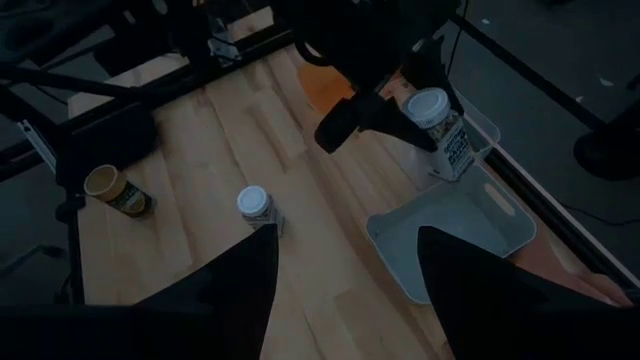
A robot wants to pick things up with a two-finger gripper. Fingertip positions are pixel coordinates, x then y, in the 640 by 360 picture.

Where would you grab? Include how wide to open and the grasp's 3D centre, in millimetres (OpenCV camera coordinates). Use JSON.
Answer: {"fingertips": [[95, 206], [128, 171]], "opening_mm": 77, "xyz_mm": [-359, 10, 550]}

